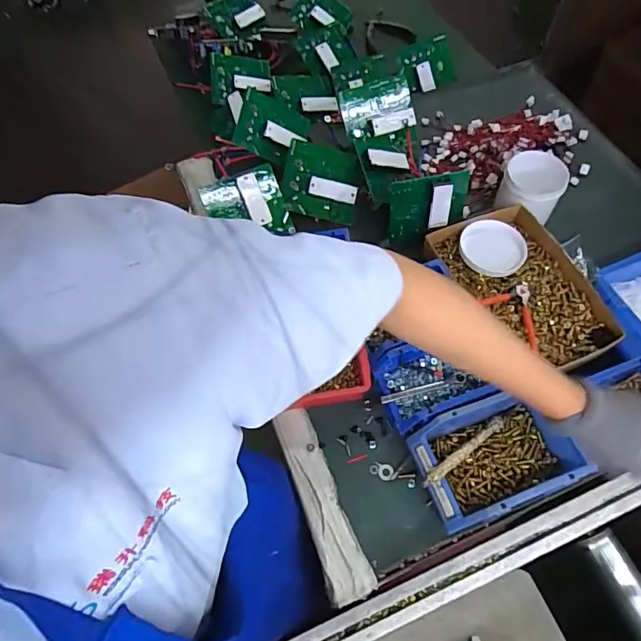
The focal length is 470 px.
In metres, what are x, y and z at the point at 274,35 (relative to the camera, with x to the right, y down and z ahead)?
(-0.105, -0.658, 1.084)

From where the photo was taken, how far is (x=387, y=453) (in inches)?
24.63

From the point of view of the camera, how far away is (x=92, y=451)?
0.660 feet

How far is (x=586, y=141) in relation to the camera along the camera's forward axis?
846mm

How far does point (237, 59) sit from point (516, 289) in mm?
816

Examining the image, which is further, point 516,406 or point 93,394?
point 516,406

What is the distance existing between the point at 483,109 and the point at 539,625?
83.4 centimetres

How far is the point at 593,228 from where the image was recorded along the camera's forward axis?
2.528ft

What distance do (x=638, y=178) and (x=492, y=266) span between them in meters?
0.36

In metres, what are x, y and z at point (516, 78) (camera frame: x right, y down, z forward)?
(0.394, -0.486, 0.924)

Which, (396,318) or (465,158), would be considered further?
(465,158)

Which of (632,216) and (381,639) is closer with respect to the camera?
(381,639)

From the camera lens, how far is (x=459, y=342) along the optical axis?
39.1 centimetres

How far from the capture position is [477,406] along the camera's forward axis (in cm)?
56.8

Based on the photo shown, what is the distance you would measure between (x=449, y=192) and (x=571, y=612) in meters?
0.70

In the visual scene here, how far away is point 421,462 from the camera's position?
1.911 ft

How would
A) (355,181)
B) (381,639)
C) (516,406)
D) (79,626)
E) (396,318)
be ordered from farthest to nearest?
(355,181)
(516,406)
(381,639)
(396,318)
(79,626)

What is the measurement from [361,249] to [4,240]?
0.778 ft

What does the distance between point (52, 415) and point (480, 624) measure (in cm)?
55.9

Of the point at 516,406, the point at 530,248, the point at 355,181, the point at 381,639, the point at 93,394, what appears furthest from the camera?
the point at 355,181

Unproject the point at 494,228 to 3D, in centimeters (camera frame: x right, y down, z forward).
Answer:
(27.1, -14.3, 71.6)

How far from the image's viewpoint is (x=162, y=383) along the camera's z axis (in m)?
0.22

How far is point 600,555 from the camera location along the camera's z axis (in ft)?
1.91
